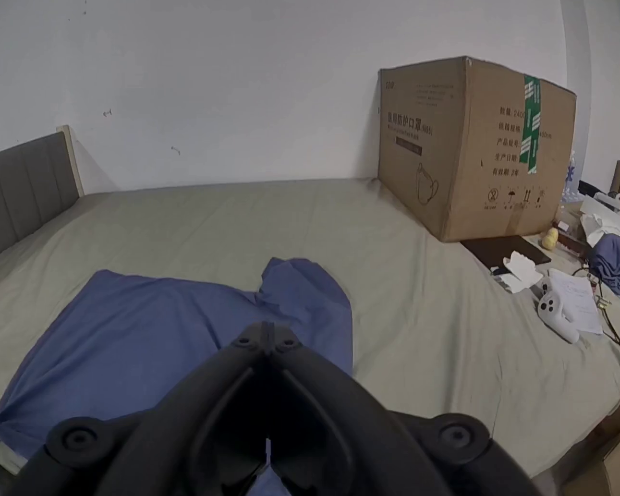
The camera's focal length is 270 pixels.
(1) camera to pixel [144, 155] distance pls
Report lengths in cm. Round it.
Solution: Around 105 cm.
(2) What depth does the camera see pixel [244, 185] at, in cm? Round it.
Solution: I'd estimate 111 cm.
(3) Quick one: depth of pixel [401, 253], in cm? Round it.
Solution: It's roughly 68 cm from the lens.
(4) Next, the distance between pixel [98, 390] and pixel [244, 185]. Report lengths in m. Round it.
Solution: Roughly 0.96 m in a straight line.
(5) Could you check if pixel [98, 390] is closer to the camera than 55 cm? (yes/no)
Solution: Yes
